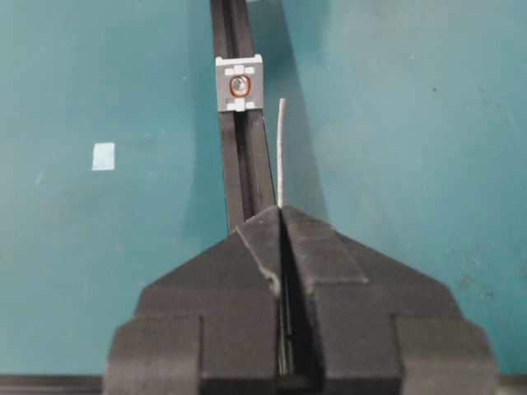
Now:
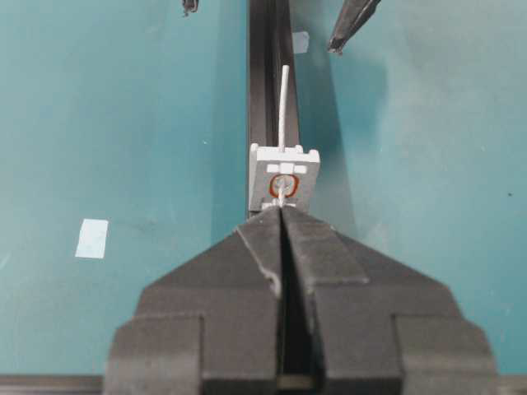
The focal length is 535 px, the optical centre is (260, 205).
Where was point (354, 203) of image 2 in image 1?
[308, 109]
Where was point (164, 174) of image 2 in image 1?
[153, 104]
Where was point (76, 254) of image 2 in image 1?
[93, 168]
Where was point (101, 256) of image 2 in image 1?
[113, 168]
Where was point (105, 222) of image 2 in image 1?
[112, 144]
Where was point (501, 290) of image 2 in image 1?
[427, 159]
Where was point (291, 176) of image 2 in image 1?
[244, 76]
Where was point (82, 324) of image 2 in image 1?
[105, 216]
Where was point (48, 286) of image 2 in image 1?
[75, 193]
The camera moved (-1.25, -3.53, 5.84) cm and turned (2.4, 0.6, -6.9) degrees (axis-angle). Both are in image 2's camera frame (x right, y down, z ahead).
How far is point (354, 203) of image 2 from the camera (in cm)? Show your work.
Match in image 1: (308, 109)
Lens distortion: small
Corrected for the turn = (308, 109) rotated by (-2.4, -0.6, 6.9) degrees = (312, 138)
Shift in y = 138 - 203 = -65 px
Pixels from centre = 138 - 205 = -67 px
Depth = (focal length * move down - pixels from centre * move ahead) / shift = (535 * (-3.53) - (-67) * 5.84) / (-65) = (-1888.55 - (-391.28)) / (-65) = -1497.27 / (-65) = 23.0 cm
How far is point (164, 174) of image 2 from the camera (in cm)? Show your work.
Match in image 1: (153, 104)
Lens distortion: small
Corrected for the turn = (153, 104) rotated by (-2.4, -0.6, 6.9) degrees = (160, 114)
Shift in y = 114 - 174 = -60 px
Pixels from centre = 114 - 205 = -91 px
Depth = (focal length * move down - pixels from centre * move ahead) / shift = (535 * (-3.53) - (-91) * 5.84) / (-60) = (-1888.55 - (-531.44)) / (-60) = -1357.11 / (-60) = 22.6 cm
